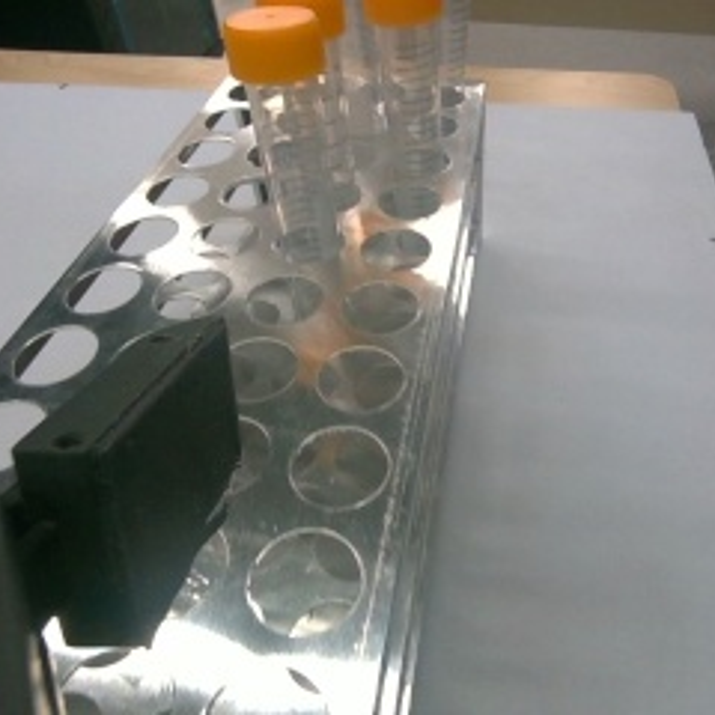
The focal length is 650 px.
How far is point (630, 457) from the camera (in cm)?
21.7
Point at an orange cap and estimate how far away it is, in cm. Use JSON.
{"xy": [275, 55], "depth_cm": 13.7}
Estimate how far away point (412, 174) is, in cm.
20.0
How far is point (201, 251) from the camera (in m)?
0.174
